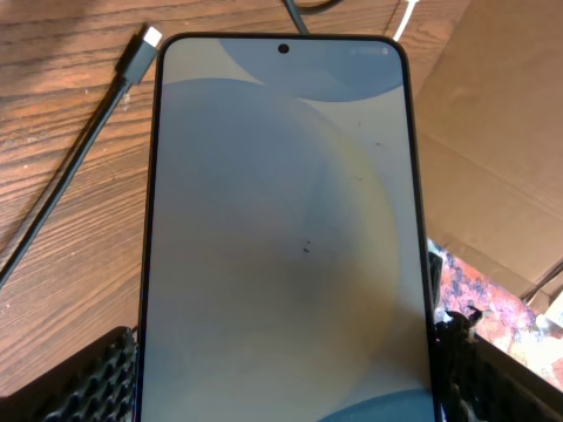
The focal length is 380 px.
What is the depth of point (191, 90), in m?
0.099
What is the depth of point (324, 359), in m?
0.090
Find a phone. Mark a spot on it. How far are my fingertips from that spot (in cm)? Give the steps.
Where the fingertips would meet: pixel (270, 346), depth: about 9.5 cm
Phone: pixel (287, 312), depth: about 9.1 cm
Ahead = object depth - fingertip depth = 9.1 - 9.5 = -0.4 cm
Right of the fingertips: about 0.4 cm
Down from the fingertips: about -1.0 cm
Distance = sqrt(ahead^2 + right^2 + down^2) = sqrt((-0.4)^2 + 0.4^2 + (-1.0)^2) = 1.1 cm
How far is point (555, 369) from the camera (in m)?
0.883
